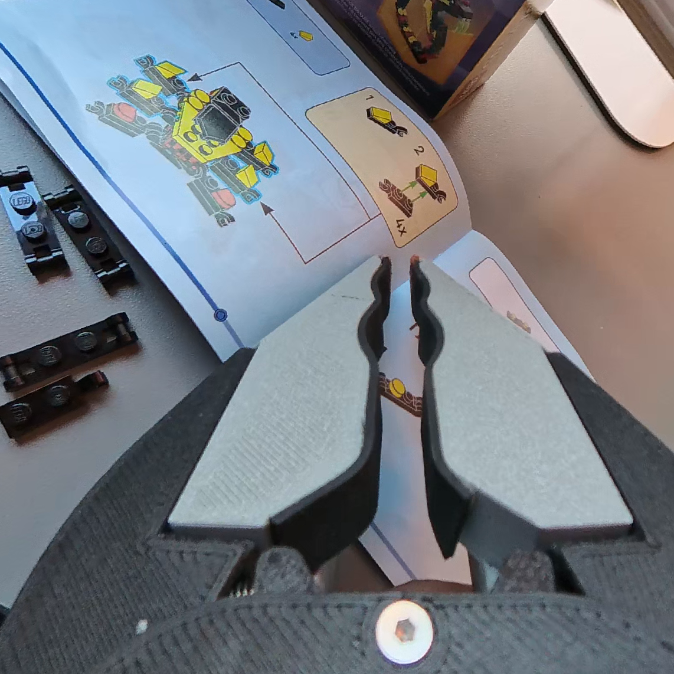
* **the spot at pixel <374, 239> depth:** 15 cm.
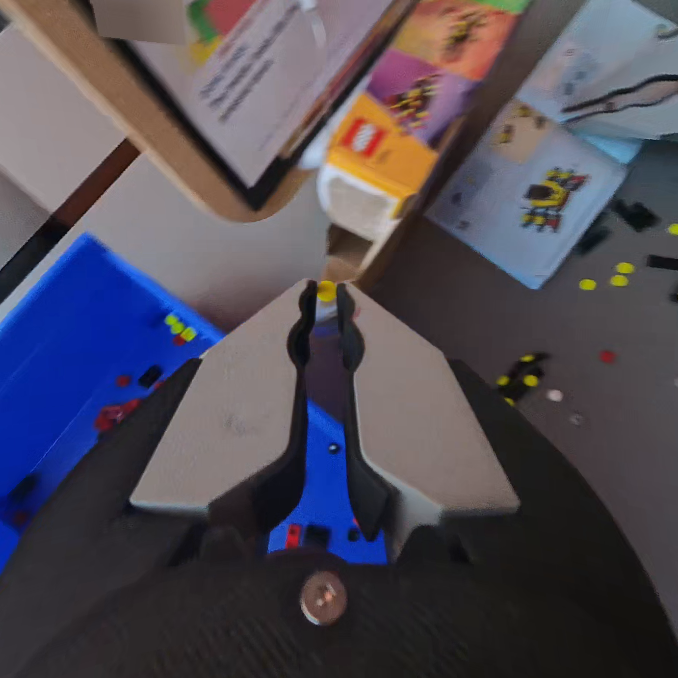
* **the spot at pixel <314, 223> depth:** 31 cm.
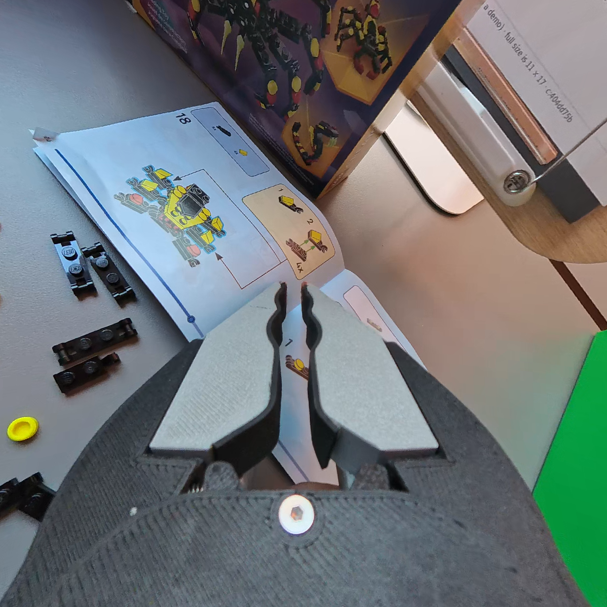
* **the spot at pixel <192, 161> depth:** 16 cm.
